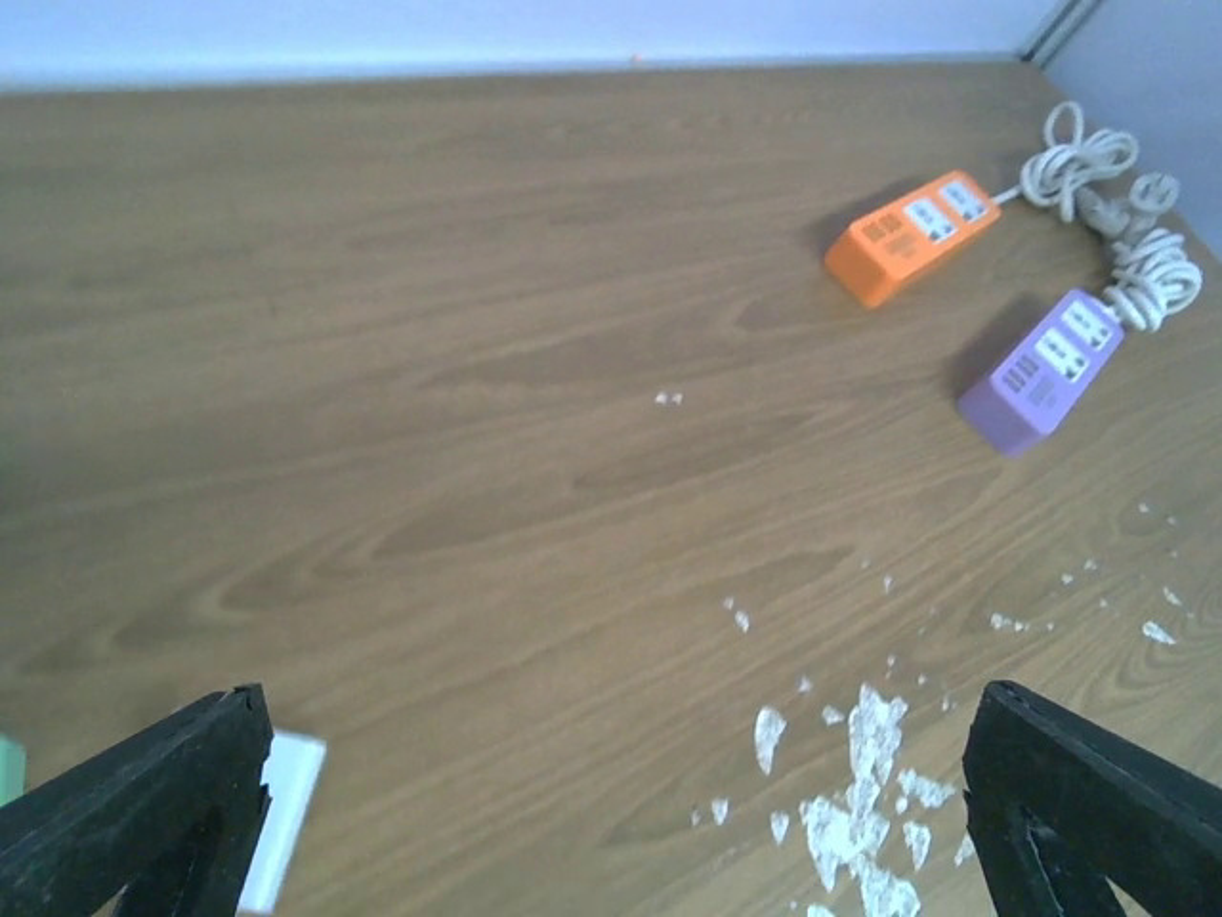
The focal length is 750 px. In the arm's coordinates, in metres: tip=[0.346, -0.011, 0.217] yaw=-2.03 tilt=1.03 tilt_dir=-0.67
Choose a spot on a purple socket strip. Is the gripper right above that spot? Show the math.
Purple socket strip: pixel (1020, 402)
Where the gripper would land: (428, 854)
Offset right in the picture ≈ 0.318 m
Offset up in the picture ≈ 0.242 m
Picture right, in the arm's axes = (cos(yaw), sin(yaw)) = (cos(-2.03), sin(-2.03)) = (-0.443, -0.896)
Picture up, in the arm's axes = (-sin(yaw), cos(yaw)) = (0.896, -0.443)
Move = offset right · picture right + offset up · picture up = 0.318 · (-0.443, -0.896) + 0.242 · (0.896, -0.443) = (0.076, -0.392) m
Target = tip + move = (0.346, -0.011) + (0.076, -0.392) = (0.422, -0.403) m
Distance to move = √(0.076² + (-0.392)²) = 0.399 m
Lined up (within 0.02 m)? 0.399 ≥ 0.02, so no
